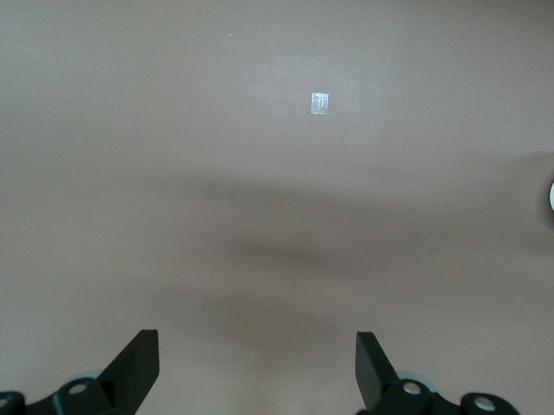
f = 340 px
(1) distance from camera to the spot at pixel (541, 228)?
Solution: 0.518m
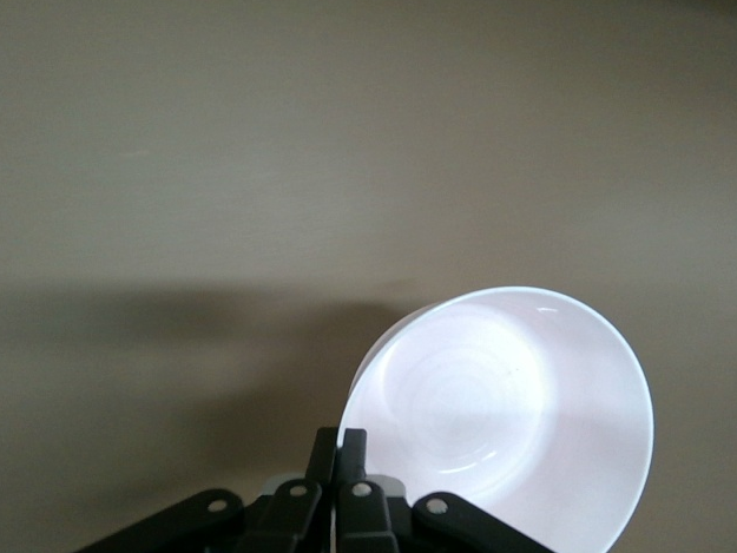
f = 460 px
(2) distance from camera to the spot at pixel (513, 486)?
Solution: 0.192m
